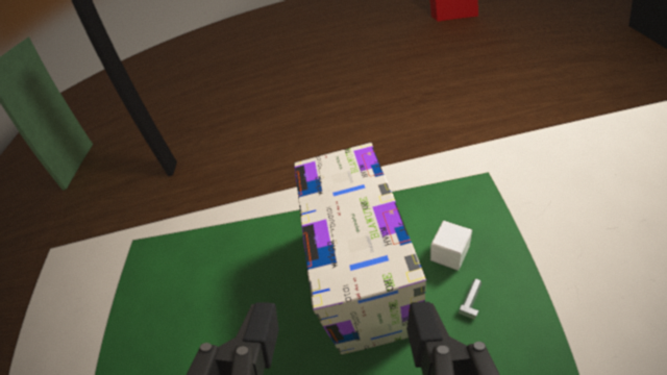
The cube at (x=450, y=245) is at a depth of 303 mm.
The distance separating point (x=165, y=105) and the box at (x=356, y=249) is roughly 2604 mm.
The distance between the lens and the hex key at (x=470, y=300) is 283 mm.
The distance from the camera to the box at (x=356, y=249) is 240 mm.
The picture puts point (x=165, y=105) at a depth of 2389 mm.
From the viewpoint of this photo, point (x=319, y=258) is 241 mm away.
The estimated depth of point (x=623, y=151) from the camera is 366 mm.
